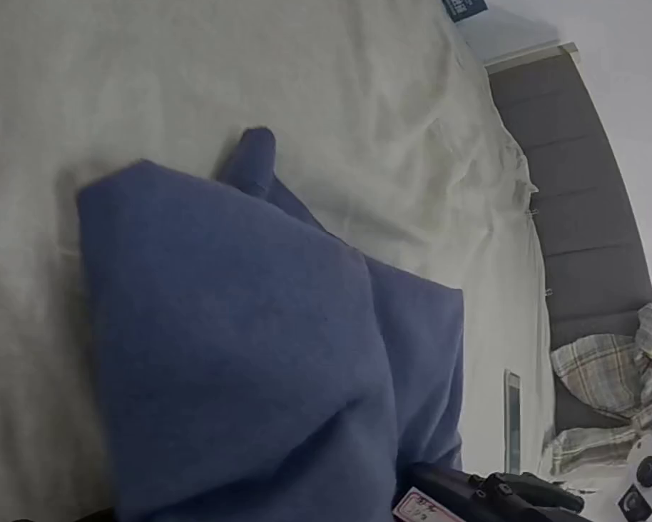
the spot at pixel column 435, row 12 distance from viewpoint:
65.3 cm
the spot at pixel column 602, row 456 depth (from camera):
65.9 cm
depth order the spot at pixel column 615, row 141 vs the spot at pixel column 466, row 128 - farther:
the spot at pixel column 615, row 141
the spot at pixel column 51, row 147 z distance from camera:
7.9 cm
the spot at pixel column 80, row 133 observed depth:
8.7 cm
the spot at pixel column 607, row 468 depth (from camera):
63.9 cm
